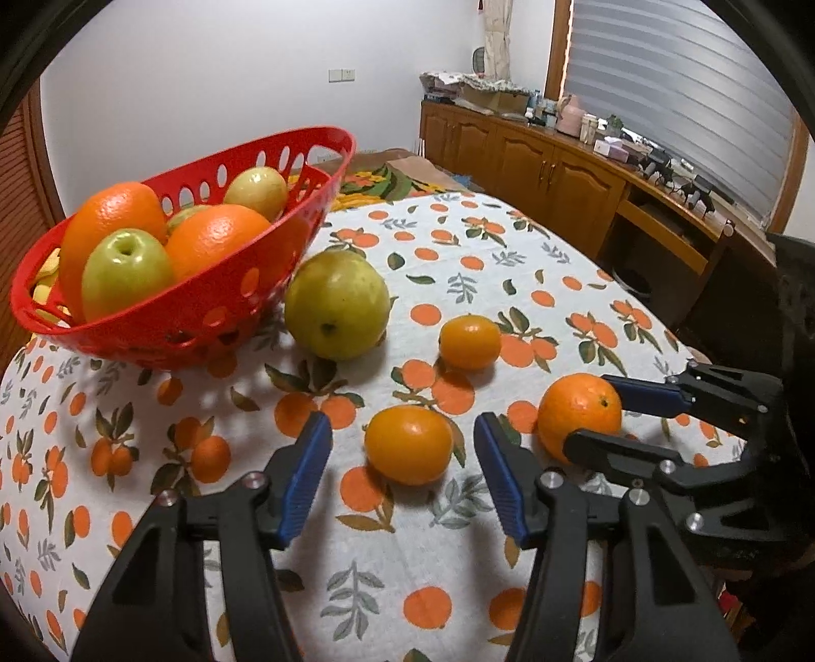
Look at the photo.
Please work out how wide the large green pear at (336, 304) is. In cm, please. 5.6 cm.
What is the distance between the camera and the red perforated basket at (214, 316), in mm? 117 mm.
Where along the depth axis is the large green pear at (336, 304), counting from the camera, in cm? 14.5 cm.
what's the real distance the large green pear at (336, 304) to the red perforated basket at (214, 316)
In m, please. 0.058 m.
